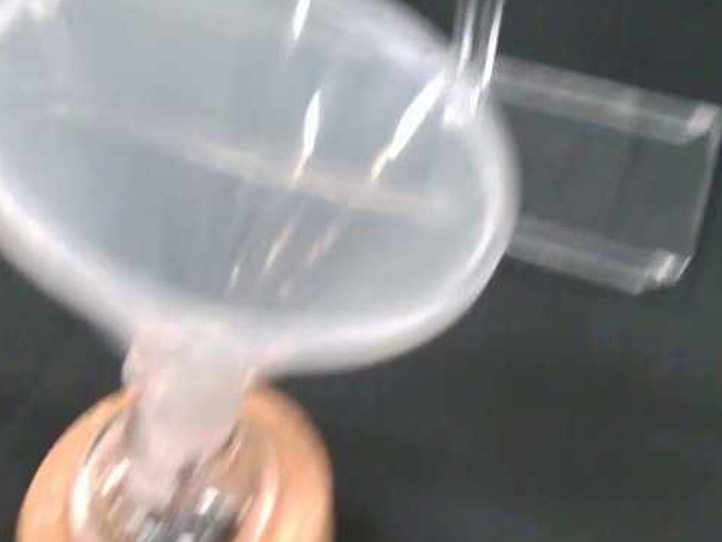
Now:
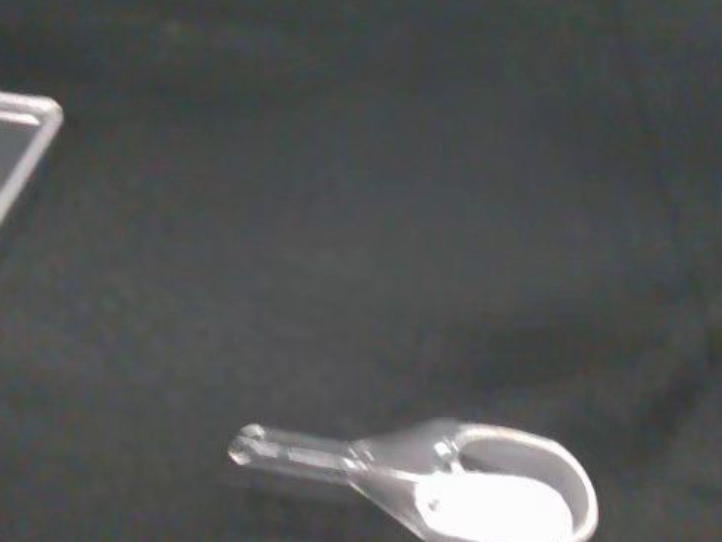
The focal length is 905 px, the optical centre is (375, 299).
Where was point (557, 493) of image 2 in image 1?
out of view
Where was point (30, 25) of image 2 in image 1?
[660, 31]
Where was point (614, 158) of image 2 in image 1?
out of view
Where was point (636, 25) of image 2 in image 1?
out of view
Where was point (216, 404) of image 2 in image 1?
out of view
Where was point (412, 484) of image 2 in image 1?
out of view
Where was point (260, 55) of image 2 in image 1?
out of view
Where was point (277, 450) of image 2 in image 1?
out of view
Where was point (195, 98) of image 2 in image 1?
out of view
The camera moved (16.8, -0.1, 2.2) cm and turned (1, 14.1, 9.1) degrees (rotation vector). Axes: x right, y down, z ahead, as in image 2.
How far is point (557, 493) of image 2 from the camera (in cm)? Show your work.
Match in image 1: out of view, so can't triangulate
Depth ≈ 27.6 cm
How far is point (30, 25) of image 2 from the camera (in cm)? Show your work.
Match in image 1: (660, 31)
Lens distortion: small
Without the rotation = (660, 31) rotated by (-1, -14.1, -9.1) degrees = (387, 36)
Parallax in x = 387 − 30 = 357 px
Pixels from centre = 387 − 375 = 12 px
Depth = (focal length × move right − pixels from centre × move ahead) / parallax = (905 × 16.8 − 12 × 2.2) / 357 = (15204 − 26.4) / 357 = 15177.6 / 357 = 42.5 cm
